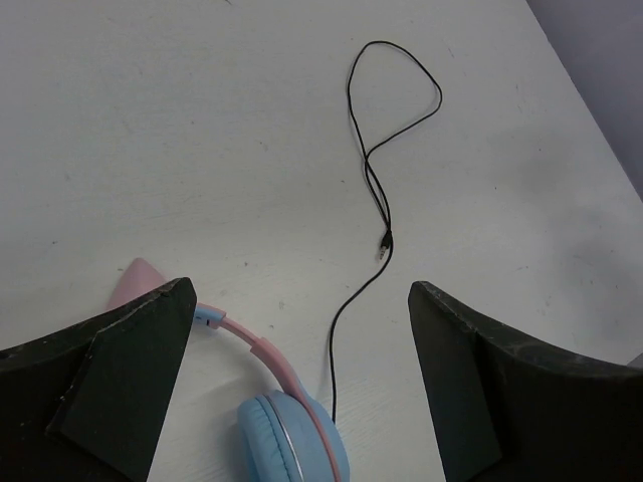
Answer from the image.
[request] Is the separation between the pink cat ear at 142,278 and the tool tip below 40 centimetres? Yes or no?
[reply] Yes
